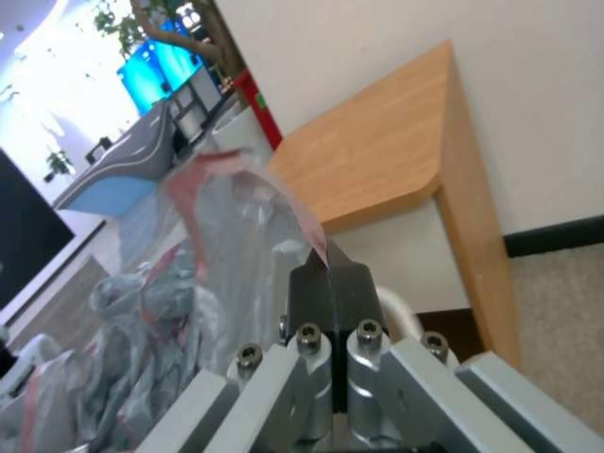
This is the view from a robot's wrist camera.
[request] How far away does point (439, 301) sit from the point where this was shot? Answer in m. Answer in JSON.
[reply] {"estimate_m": 0.432}
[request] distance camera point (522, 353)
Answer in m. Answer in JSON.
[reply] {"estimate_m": 0.613}
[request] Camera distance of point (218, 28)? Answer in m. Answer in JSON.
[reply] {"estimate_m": 1.193}
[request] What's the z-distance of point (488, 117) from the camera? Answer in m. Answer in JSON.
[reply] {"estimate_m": 0.625}
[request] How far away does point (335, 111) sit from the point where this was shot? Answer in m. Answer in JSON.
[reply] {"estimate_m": 0.656}
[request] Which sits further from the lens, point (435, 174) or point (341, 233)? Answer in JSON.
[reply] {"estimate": "point (341, 233)"}
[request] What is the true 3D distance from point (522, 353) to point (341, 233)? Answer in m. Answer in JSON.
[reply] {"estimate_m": 0.468}
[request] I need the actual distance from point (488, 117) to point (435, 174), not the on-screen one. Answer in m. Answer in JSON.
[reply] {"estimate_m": 0.399}
